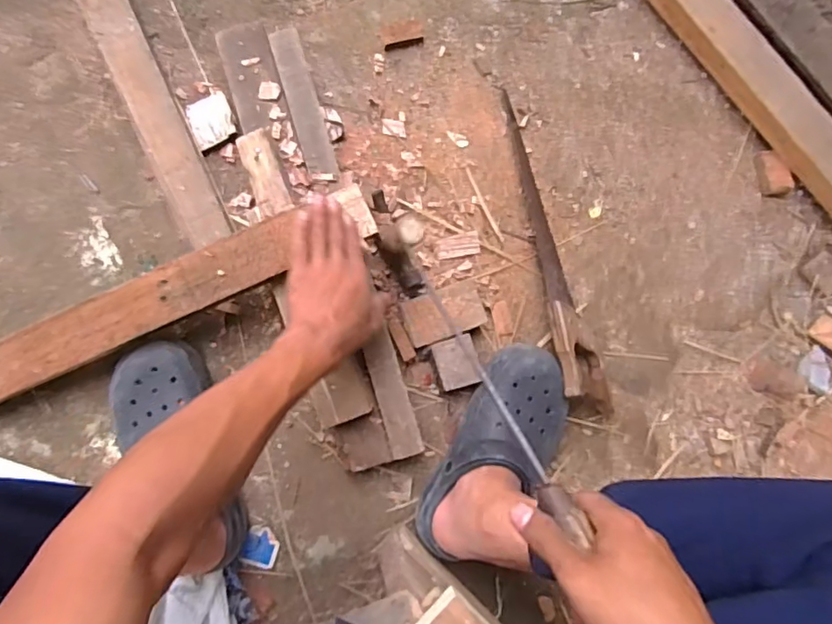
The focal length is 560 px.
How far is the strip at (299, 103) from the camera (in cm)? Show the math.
Edge pixels: (282, 28), (325, 181)
Physical span ≈ 19.3 cm
Apparent span = √((325 − 282)² + (181 − 28)²) = 159 px
Depth = focal length × physical span ÷ apparent span = 560 × 19.3 ÷ 159 = 68.0 cm
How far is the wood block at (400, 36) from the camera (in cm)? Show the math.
Edge pixels: (381, 39), (424, 30)
Physical span ≈ 5.8 cm
Apparent span = √((424 − 381)² + (39 − 30)²) = 44 px
Depth = focal length × physical span ÷ apparent span = 560 × 5.8 ÷ 44 = 73.8 cm
